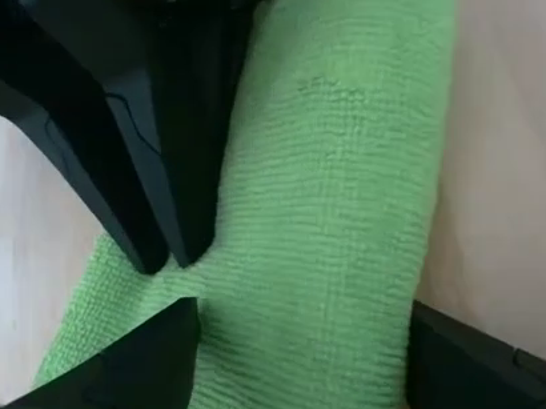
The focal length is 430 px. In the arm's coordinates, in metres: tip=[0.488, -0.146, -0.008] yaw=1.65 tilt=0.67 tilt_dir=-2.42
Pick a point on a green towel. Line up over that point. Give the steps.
Green towel: pixel (302, 279)
Where the gripper would land: (295, 318)
Gap right in the picture ~ 0.008 m
Gap up in the picture ~ 0.009 m
Picture right, in the arm's axes = (cos(yaw), sin(yaw)) = (cos(1.65), sin(1.65)) = (-0.079, 0.997)
Picture up, in the arm's axes = (-sin(yaw), cos(yaw)) = (-0.997, -0.079)
Move = gap right * picture right + gap up * picture up = 0.008 * (-0.079, 0.997) + 0.009 * (-0.997, -0.079) = (-0.010, 0.007) m
New position = tip + move = (0.488, -0.146) + (-0.010, 0.007) = (0.478, -0.139) m
Distance to move = sqrt((-0.010)**2 + 0.007**2) = 0.012 m
Already lined up (within 0.02 m)? 0.012 < 0.02, so yes
